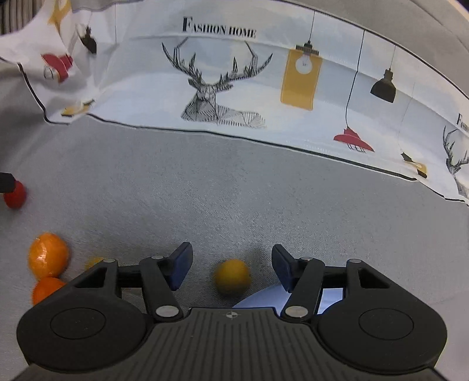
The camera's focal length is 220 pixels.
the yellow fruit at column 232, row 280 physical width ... 1.1 inches
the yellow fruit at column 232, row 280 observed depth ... 5.7 inches
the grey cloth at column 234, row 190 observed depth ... 8.5 inches
